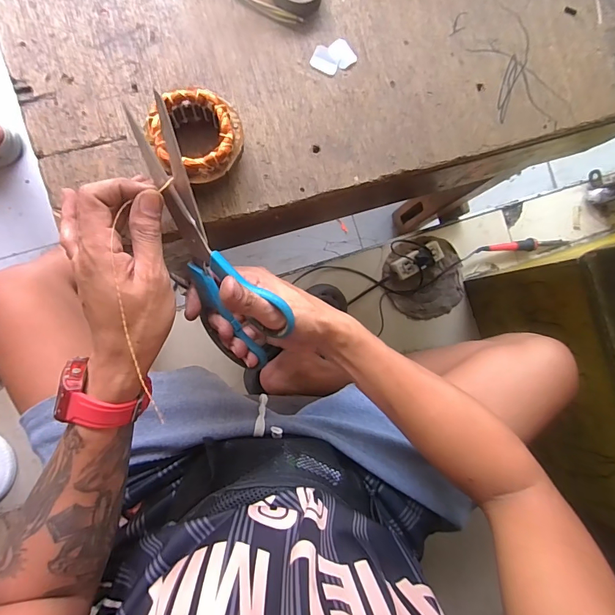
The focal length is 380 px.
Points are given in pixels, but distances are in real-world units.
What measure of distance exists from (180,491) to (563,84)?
1.929ft

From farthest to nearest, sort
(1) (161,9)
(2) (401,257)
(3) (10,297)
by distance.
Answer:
1. (2) (401,257)
2. (3) (10,297)
3. (1) (161,9)

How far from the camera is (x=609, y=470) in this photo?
24.66 inches

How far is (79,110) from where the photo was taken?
0.323 metres

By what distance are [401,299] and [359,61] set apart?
561 millimetres

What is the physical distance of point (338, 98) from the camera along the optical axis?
0.354 meters

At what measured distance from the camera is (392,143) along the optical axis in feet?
1.177

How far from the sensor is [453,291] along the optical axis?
0.881m

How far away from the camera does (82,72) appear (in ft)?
1.063

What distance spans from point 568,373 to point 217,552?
17.22 inches

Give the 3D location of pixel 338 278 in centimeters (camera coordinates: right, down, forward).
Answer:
(7.0, -6.5, 85.4)

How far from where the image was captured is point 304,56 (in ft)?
1.151

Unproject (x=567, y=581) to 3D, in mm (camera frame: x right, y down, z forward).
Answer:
(181, 191, 268)

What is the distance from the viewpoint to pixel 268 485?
0.377 meters

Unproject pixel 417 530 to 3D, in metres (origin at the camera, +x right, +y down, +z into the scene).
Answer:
(0.132, 0.268, 0.461)

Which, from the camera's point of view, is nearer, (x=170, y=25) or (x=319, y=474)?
(x=170, y=25)

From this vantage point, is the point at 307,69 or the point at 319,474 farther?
the point at 319,474

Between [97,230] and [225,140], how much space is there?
116 millimetres

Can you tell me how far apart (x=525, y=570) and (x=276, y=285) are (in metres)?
0.293

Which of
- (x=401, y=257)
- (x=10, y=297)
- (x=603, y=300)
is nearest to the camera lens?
(x=10, y=297)

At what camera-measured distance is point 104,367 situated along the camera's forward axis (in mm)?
284

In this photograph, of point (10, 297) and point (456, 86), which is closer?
point (456, 86)

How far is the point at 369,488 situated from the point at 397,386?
174mm
